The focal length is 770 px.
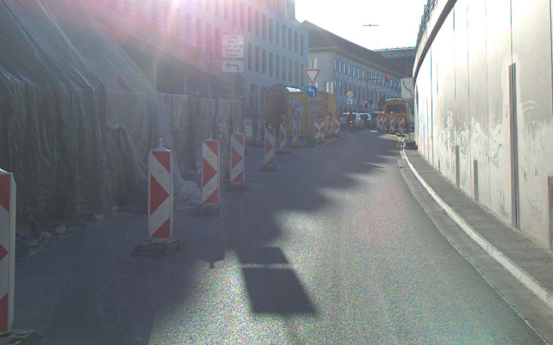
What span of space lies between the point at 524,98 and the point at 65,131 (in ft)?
20.4

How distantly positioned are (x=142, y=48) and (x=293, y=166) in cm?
568

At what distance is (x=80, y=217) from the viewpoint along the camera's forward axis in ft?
39.8

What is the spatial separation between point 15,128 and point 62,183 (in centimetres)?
142

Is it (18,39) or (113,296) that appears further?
(18,39)

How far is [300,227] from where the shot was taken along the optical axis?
11477mm

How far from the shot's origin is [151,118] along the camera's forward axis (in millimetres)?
15911

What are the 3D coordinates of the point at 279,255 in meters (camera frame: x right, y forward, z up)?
(0.04, 9.16, -0.92)

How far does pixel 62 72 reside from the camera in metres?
11.4

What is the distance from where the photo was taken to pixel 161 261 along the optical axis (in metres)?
8.85

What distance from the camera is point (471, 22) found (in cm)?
1412

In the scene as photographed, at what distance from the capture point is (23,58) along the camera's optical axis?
10.5m

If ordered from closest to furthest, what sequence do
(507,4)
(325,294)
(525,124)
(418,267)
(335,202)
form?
1. (325,294)
2. (418,267)
3. (525,124)
4. (507,4)
5. (335,202)

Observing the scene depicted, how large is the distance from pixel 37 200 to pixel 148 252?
1.80m

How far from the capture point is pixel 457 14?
53.0 feet

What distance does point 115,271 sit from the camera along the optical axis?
27.4 ft

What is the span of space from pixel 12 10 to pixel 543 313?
345 inches

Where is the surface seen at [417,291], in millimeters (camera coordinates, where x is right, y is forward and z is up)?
(1320, 7221, -1065)

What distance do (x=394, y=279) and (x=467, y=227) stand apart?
12.5 feet

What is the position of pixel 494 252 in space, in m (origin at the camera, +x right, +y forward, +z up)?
(2.64, 9.22, -0.92)

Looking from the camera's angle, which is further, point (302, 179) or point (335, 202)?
point (302, 179)

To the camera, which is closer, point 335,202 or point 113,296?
point 113,296

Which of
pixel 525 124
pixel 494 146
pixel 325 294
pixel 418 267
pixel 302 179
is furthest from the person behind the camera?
pixel 302 179
